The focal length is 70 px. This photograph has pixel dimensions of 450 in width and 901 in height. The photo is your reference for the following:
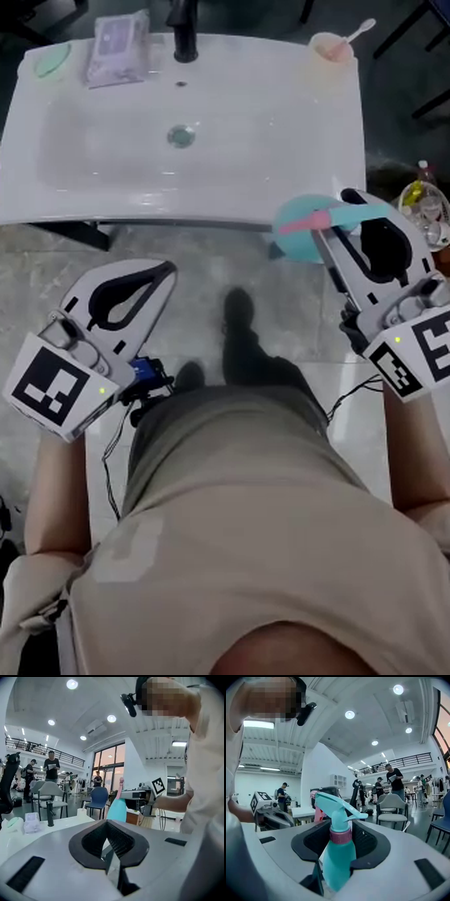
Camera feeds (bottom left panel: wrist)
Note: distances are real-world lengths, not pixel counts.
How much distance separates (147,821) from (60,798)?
13.345 feet

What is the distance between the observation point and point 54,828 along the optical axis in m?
0.307

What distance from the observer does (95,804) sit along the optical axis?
1422mm

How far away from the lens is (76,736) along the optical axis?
15.641 feet

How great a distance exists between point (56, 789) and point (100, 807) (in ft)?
3.129

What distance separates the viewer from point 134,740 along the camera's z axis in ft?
5.722

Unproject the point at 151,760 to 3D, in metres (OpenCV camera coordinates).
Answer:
(2.092, -1.494, 3.130)

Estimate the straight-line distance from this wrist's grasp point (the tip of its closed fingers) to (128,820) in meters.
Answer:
1.081

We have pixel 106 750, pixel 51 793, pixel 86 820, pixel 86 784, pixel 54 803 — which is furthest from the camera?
pixel 86 784

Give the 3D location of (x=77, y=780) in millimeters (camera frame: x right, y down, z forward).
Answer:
(-3246, -815, 5757)

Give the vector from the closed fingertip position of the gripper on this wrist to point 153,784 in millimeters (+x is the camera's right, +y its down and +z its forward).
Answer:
(158, -68, 116)

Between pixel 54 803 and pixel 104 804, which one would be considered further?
pixel 104 804

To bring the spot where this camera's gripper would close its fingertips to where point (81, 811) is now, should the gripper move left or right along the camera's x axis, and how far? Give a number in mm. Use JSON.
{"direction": "left", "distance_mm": 259}

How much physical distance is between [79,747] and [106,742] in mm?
3141

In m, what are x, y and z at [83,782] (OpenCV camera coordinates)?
(-2.702, -0.604, 5.891)

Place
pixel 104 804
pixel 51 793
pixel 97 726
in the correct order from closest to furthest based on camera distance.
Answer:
pixel 51 793, pixel 104 804, pixel 97 726

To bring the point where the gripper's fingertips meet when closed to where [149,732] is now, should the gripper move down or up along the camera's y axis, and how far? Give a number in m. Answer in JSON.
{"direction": "up", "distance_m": 1.656}

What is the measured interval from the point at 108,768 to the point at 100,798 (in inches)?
156.45

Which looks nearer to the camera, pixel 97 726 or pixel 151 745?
pixel 151 745

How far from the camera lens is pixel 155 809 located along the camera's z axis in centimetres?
260.7

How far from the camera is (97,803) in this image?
1.503 metres

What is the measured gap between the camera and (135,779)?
3626 mm

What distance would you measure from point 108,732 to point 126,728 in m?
4.312

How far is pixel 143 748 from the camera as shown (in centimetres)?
219.6

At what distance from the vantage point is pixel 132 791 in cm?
24.6

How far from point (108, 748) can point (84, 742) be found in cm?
282.2
